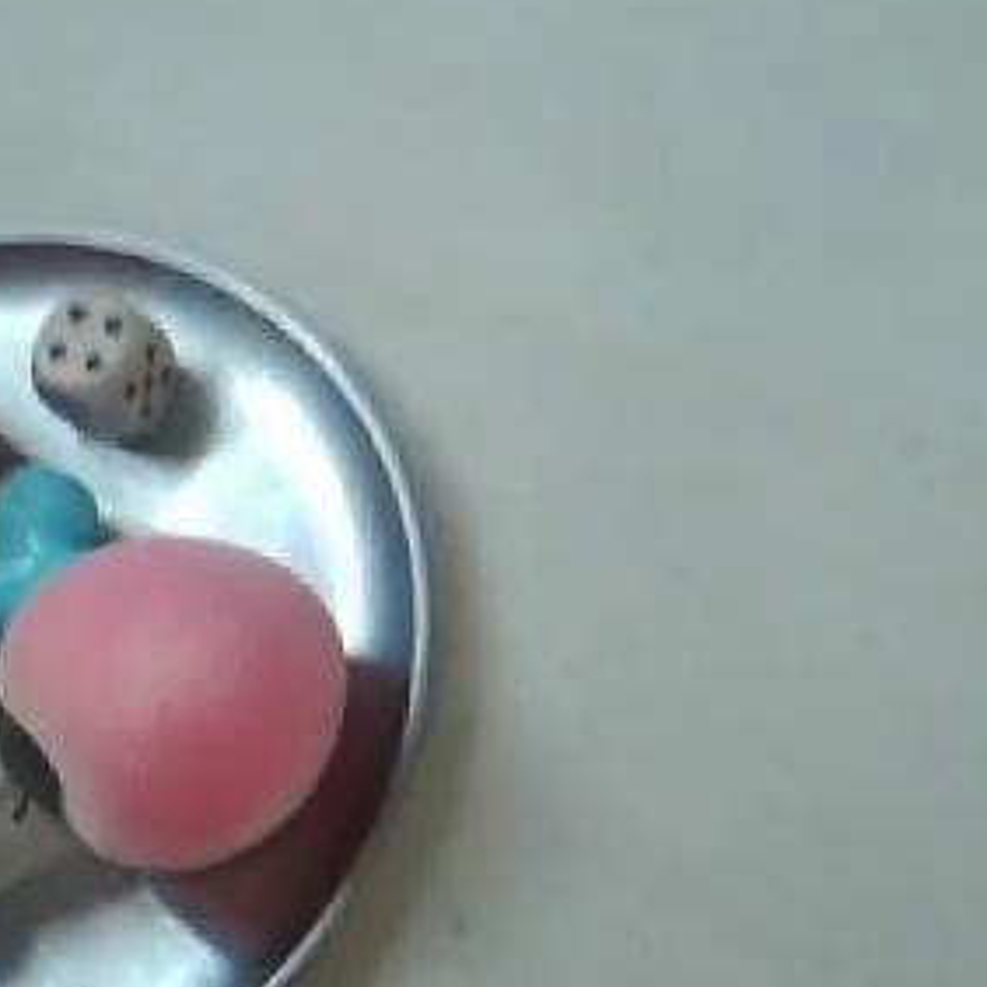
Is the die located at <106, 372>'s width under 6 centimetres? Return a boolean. true
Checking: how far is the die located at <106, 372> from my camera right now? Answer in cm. approx. 45.4 centimetres
